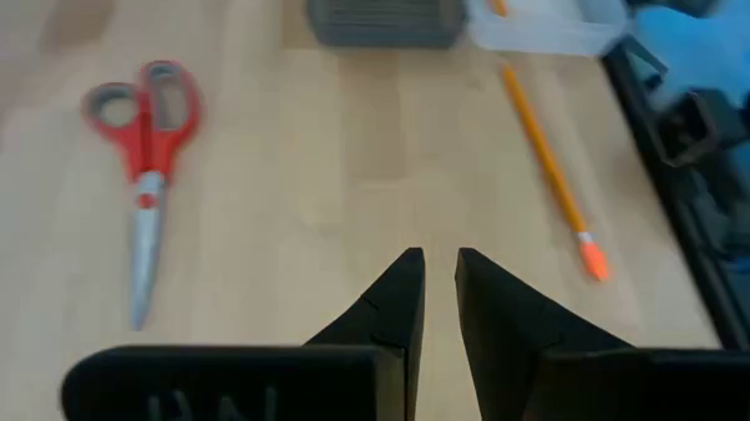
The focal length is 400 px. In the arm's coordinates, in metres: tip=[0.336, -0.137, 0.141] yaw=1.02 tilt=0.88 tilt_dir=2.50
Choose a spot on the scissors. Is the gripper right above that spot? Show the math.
Scissors: at (147, 135)
Going straight down, the gripper lands at: (391, 360)
Offset right in the image ≈ -0.175 m
Offset up in the image ≈ 0.141 m
Image right, in the arm's axes = (cos(yaw), sin(yaw)) = (cos(1.02), sin(1.02)) = (0.523, 0.852)
Image up, in the arm's axes = (-sin(yaw), cos(yaw)) = (-0.852, 0.523)
Move = offset right · image right + offset up · image up = -0.175 · (0.523, 0.852) + 0.141 · (-0.852, 0.523) = (-0.212, -0.075) m
New position = tip + move = (0.336, -0.137) + (-0.212, -0.075) = (0.124, -0.212) m
Distance to move = √((-0.212)² + (-0.075)²) = 0.225 m
Lined up (within 0.02 m)? 0.225 ≥ 0.02, so no
